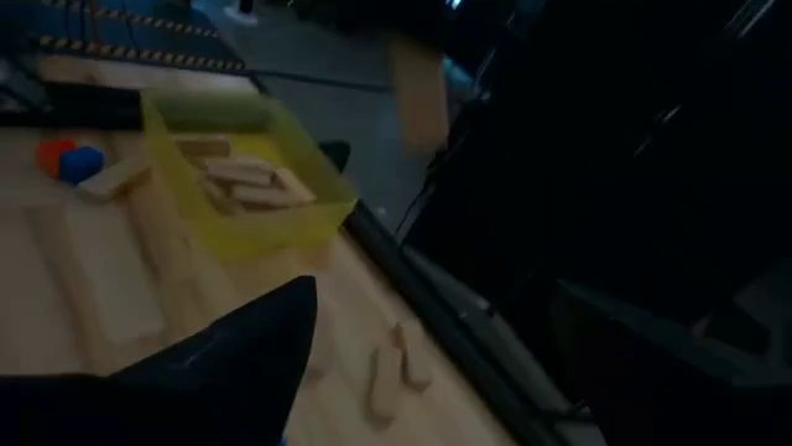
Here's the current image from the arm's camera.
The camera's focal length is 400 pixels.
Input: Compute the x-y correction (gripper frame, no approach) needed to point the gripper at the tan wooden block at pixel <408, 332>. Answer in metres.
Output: left 0.001 m and down 0.216 m
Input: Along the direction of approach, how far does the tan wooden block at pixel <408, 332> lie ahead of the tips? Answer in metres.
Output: 0.285 m
